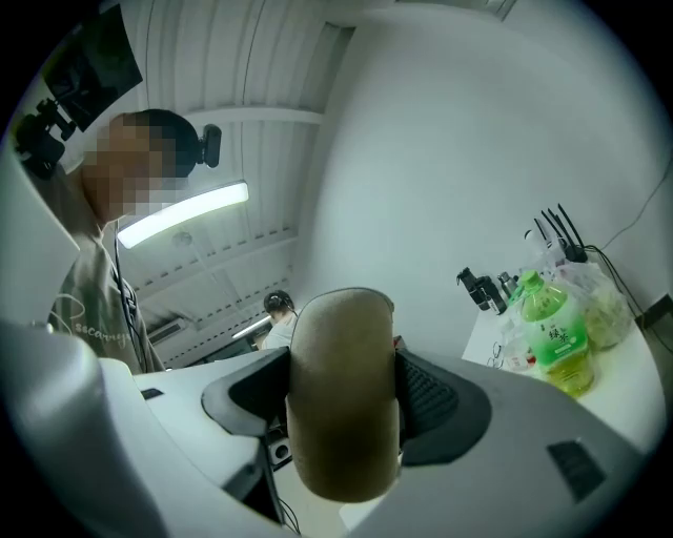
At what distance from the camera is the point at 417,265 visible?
3.534 feet

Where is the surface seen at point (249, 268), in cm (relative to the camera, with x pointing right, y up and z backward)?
(-159.7, 6.1, -260.8)

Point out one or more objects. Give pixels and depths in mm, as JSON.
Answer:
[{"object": "case", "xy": [343, 394], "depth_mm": 82}]

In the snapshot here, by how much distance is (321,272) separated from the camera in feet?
7.579

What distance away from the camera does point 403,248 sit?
1120 mm

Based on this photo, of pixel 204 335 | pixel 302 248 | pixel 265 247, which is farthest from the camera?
pixel 204 335

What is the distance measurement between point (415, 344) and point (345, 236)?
4.162ft

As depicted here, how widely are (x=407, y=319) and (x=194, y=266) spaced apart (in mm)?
2686

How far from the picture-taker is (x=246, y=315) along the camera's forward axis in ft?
12.923

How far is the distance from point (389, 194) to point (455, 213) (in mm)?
465

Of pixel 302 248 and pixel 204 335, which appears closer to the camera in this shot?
pixel 302 248

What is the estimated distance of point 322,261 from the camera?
7.057 feet

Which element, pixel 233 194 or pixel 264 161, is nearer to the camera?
pixel 233 194

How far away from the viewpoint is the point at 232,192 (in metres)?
1.083

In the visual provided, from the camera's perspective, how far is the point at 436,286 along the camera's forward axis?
3.315 feet

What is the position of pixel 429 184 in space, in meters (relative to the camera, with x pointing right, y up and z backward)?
(0.526, 0.514, -0.791)

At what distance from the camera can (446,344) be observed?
1.100m

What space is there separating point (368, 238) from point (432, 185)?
2.205ft
